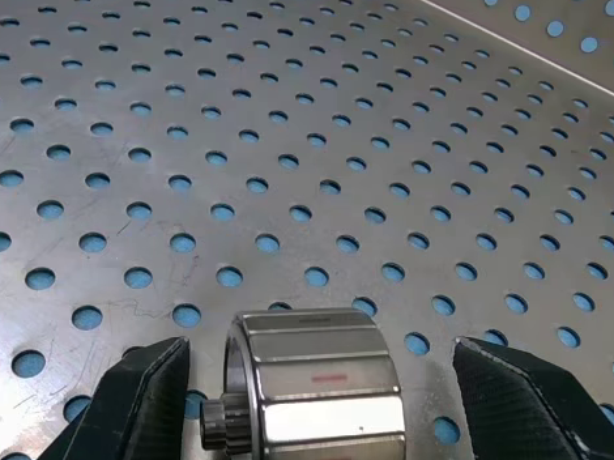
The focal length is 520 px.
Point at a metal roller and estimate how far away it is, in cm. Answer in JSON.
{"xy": [307, 417], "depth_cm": 8.2}
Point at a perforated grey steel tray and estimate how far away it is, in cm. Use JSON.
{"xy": [94, 169], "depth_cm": 14.6}
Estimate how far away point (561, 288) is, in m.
0.15
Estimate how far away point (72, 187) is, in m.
0.14
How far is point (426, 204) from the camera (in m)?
0.16
